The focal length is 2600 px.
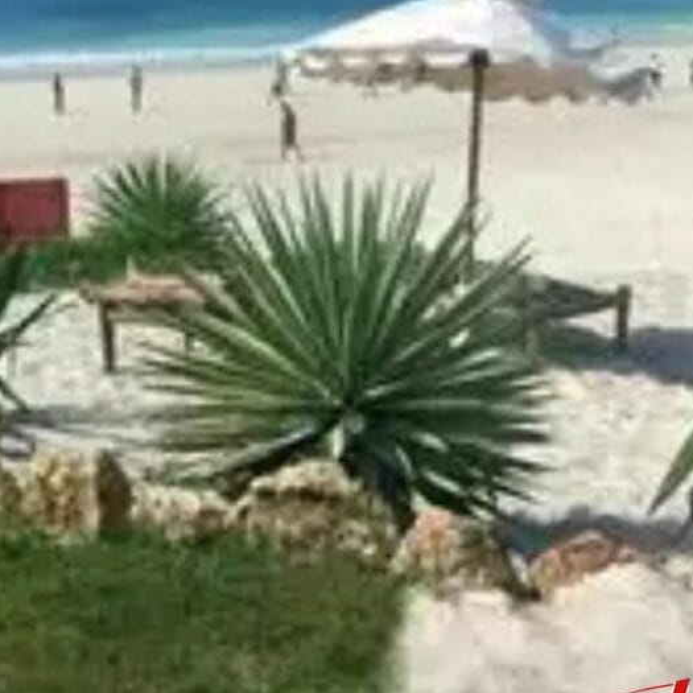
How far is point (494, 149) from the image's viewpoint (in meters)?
31.5

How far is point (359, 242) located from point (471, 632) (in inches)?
88.4

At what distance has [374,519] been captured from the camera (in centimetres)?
770

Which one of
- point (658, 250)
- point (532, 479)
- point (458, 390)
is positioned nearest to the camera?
point (458, 390)

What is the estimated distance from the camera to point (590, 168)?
29.1 metres

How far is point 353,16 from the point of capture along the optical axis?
59553 millimetres

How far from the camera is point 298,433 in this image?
862 centimetres

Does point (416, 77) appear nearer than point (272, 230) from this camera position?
No

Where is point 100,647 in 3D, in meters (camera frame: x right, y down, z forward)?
(-0.65, 0.80, 6.88)

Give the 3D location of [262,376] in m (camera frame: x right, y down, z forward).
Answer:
(-0.29, 0.10, 8.81)

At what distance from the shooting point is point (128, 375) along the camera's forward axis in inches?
493

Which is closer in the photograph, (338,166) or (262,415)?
(262,415)

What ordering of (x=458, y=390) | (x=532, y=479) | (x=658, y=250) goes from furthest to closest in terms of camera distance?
(x=658, y=250), (x=532, y=479), (x=458, y=390)

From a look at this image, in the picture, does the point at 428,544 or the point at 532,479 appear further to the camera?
the point at 532,479

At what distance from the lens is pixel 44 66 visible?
45852mm

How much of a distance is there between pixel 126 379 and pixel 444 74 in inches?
127

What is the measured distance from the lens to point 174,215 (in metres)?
16.2

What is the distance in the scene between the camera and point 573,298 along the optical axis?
14.2 m

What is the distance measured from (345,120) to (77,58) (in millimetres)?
13031

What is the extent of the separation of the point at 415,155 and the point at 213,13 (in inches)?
1134

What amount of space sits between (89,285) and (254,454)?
5.97 metres

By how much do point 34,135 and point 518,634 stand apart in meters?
27.5

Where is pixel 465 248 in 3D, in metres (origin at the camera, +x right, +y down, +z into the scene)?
(0.41, -0.34, 9.00)
